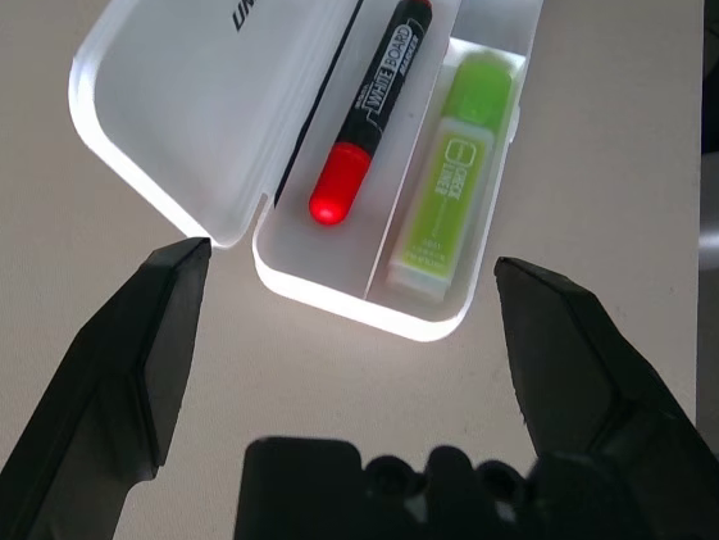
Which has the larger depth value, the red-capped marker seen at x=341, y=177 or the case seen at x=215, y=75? red-capped marker
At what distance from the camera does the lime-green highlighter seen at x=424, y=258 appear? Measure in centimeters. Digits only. 19.2
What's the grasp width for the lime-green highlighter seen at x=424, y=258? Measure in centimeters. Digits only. 2.4
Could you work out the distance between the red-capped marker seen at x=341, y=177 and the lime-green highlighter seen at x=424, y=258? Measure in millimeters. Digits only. 46
